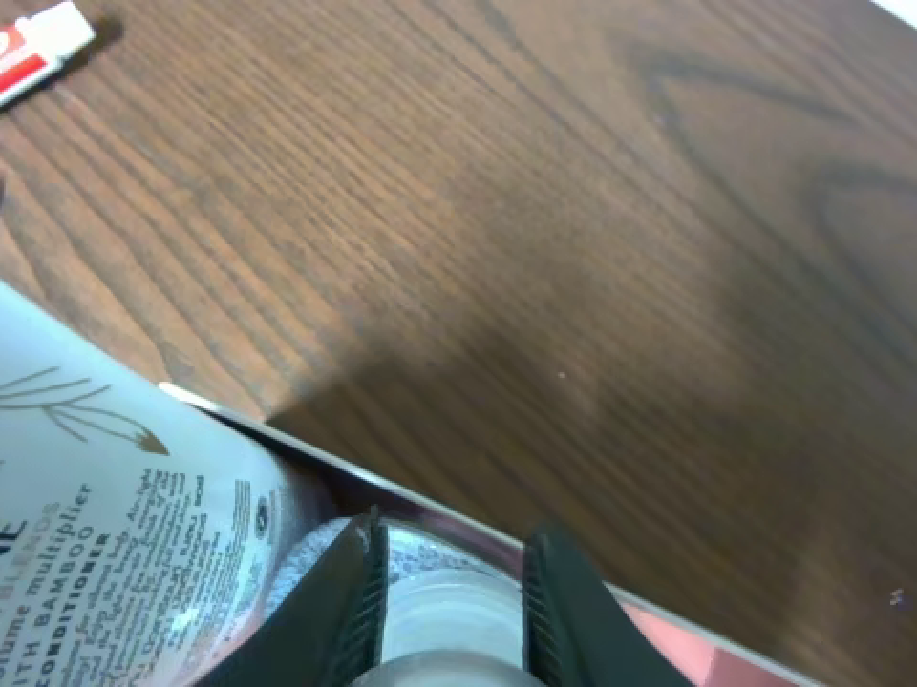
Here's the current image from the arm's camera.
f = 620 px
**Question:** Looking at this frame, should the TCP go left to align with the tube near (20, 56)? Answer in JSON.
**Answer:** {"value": true}

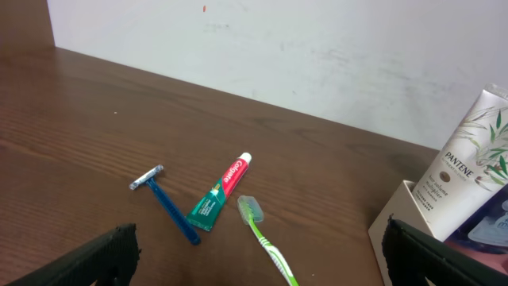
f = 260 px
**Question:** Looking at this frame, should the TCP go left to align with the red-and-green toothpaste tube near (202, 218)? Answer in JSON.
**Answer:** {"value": true}

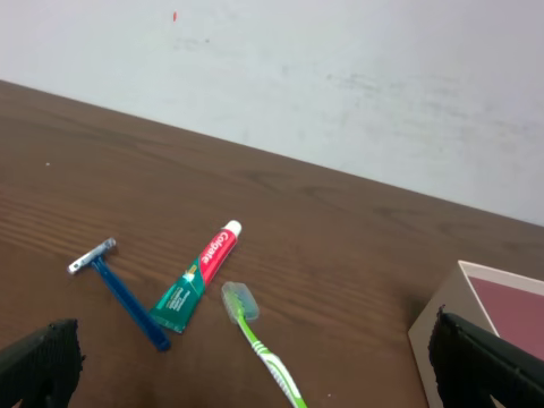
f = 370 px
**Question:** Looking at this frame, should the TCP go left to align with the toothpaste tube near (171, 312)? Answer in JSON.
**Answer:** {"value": true}

